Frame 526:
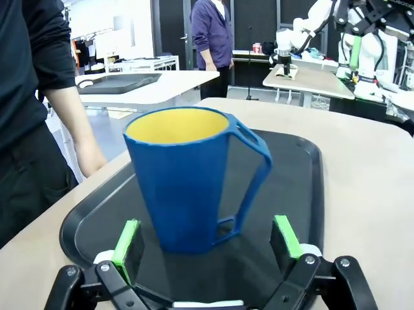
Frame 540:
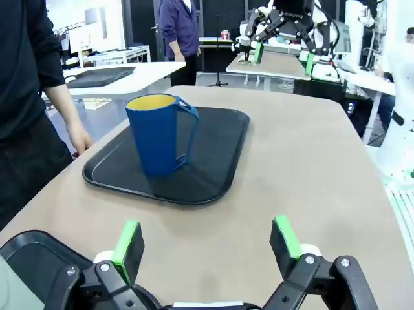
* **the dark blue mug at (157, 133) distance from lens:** 0.34 m
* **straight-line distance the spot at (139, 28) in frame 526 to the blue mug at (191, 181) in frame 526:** 5.55 m
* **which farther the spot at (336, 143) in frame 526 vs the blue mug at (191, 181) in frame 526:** The spot at (336, 143) in frame 526
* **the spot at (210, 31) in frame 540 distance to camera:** 4.23 m
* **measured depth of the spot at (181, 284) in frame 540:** 0.22 m
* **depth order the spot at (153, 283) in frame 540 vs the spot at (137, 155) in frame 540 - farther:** The spot at (137, 155) in frame 540
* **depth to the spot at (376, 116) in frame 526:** 1.29 m
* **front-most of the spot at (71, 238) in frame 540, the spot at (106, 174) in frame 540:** The spot at (71, 238) in frame 540
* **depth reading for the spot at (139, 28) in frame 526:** 4.59 m
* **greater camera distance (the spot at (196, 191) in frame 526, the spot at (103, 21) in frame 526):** The spot at (103, 21) in frame 526
